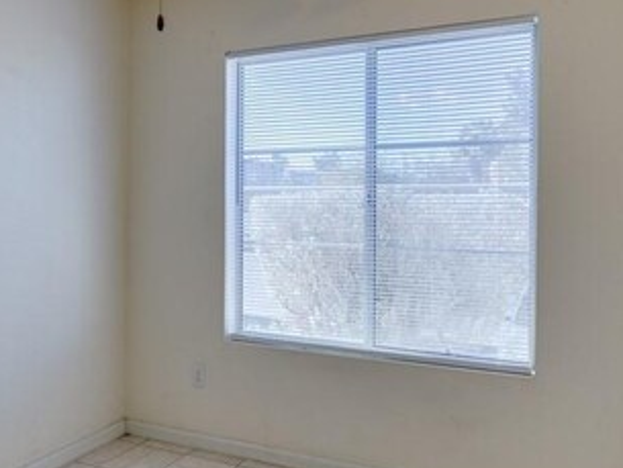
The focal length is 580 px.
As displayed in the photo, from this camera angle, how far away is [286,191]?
10.0 feet

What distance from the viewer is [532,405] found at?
251 cm

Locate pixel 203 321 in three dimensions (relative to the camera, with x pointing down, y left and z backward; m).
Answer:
(0.47, 0.59, -3.21)

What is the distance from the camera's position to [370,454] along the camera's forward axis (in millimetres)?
2837

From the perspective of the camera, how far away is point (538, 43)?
2.43 meters

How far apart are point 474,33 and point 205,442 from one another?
2486mm

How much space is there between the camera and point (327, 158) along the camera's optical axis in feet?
9.64

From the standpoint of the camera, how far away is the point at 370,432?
111 inches

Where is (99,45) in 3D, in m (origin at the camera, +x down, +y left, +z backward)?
(-1.04, 1.17, -3.16)

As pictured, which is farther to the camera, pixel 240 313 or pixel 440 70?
pixel 240 313

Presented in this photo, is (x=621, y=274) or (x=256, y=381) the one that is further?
(x=256, y=381)

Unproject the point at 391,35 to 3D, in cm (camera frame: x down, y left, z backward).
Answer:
(-93, -37, -269)

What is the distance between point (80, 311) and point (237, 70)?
5.08 ft

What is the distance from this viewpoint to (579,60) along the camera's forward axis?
2359 mm

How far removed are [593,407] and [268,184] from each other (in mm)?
1808

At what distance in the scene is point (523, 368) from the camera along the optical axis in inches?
99.5

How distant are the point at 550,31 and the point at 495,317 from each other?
4.06 ft

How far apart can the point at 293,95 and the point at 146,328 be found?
1.57 meters

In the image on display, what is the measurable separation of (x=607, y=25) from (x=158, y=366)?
2798 mm

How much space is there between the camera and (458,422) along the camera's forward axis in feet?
8.67

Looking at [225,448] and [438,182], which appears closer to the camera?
[438,182]
